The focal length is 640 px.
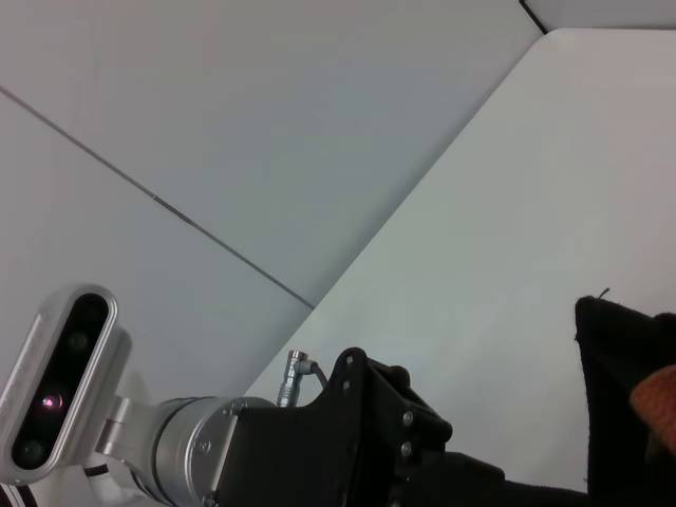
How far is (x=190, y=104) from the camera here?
0.617 meters

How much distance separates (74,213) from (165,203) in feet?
0.273

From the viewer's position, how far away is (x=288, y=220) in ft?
2.286

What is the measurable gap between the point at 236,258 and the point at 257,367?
14.0cm

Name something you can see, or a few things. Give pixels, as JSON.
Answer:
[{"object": "bag", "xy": [618, 401]}]

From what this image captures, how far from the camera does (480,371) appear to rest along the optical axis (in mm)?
498

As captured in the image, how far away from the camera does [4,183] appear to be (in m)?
0.580

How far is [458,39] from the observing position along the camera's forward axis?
0.701 meters

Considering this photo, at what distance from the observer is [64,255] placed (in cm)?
62.1

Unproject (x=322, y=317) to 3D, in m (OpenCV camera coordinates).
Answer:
(-0.025, 0.070, 0.715)

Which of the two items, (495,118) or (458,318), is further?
(495,118)

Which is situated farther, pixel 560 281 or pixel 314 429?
pixel 560 281

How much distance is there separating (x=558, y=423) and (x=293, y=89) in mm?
407

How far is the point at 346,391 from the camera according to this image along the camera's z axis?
25.2 cm

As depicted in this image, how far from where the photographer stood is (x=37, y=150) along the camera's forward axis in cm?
58.1

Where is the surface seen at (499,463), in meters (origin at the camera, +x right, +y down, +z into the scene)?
(0.105, 0.142, 0.440)

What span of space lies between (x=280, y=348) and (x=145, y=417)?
1.368ft

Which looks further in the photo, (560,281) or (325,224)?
(325,224)
